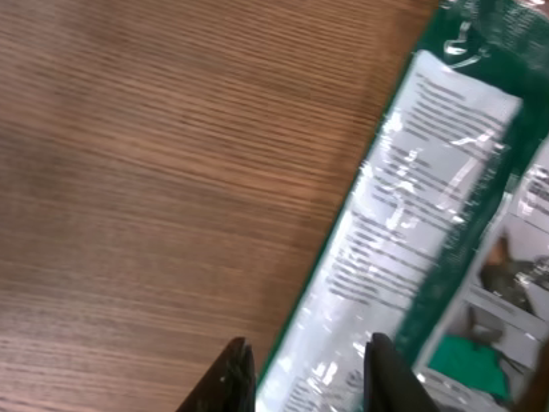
The camera is separated from the spot at pixel column 501, row 264 by 19.6 cm.
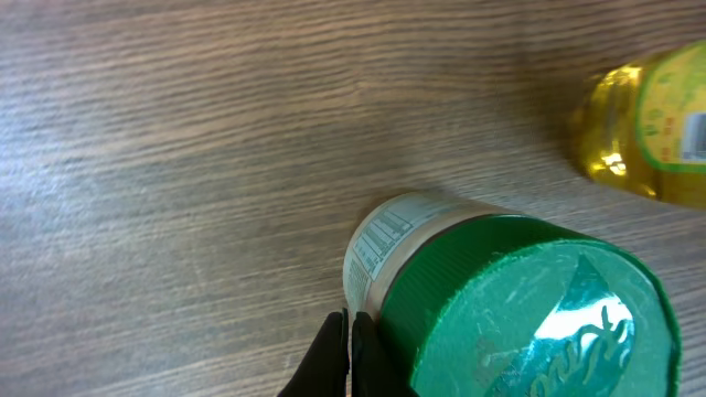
The camera is separated from the spot at pixel column 646, row 86 by 13.3 cm.
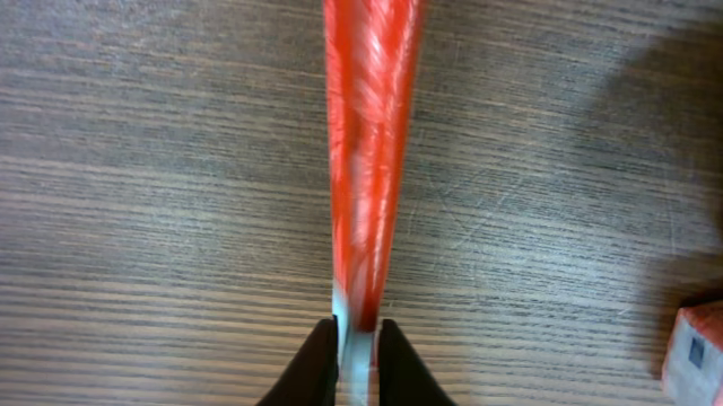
The camera is separated from the spot at pixel column 536, row 325 by 13.9 cm.
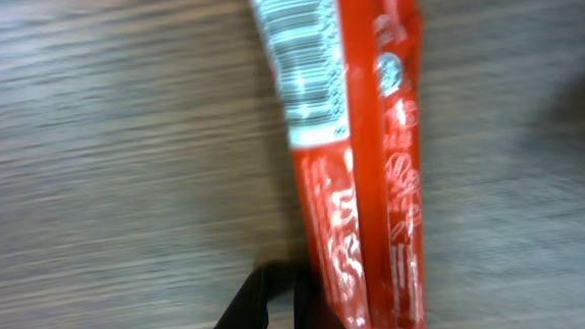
The camera is separated from the spot at pixel column 573, row 41 by 7.8 cm.
